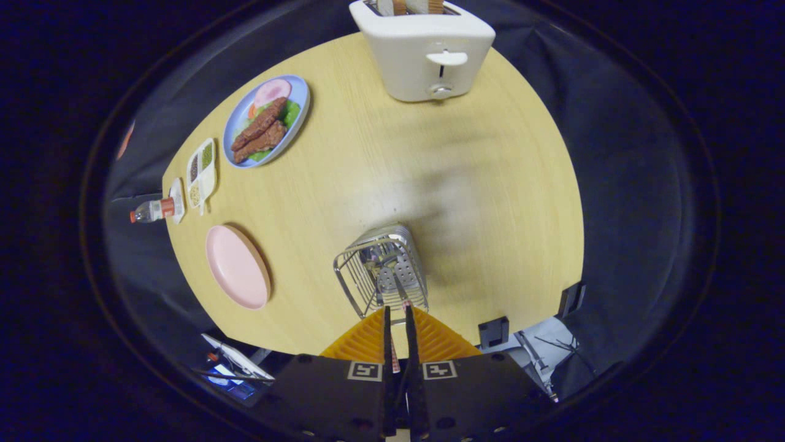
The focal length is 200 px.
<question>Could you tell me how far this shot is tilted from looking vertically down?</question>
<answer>12 degrees</answer>
